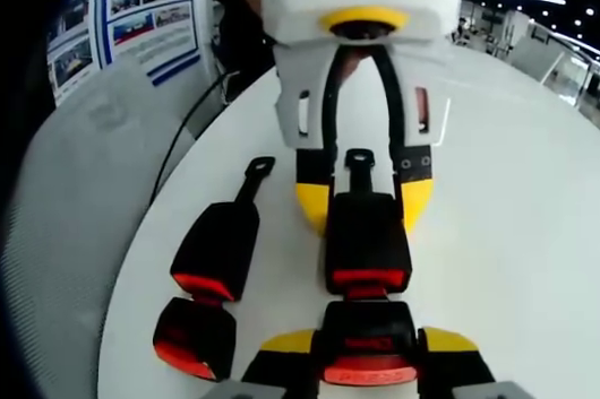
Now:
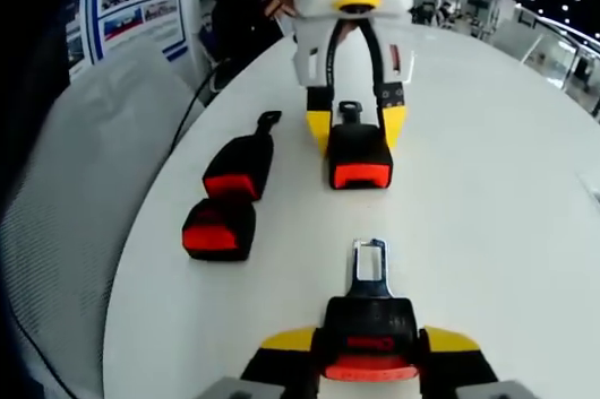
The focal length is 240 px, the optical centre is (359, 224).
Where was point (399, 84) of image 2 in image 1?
[426, 148]
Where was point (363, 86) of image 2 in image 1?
[377, 122]
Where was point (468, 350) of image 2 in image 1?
on the gripper
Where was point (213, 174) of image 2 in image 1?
[181, 269]
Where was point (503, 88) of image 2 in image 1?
[530, 120]
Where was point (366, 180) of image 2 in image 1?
[373, 286]
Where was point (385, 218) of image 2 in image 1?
hidden
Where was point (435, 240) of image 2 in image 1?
hidden
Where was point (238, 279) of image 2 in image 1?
hidden
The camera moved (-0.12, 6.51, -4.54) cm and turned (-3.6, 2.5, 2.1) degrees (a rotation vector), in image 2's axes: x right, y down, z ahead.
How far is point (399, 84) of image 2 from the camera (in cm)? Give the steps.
In image 1: (426, 148)
Lens distortion: too large to triangulate
Estimated depth ≈ 17.4 cm
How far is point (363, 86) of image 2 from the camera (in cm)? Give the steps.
In image 1: (377, 122)
Lens distortion: too large to triangulate
Estimated depth ≈ 33.6 cm
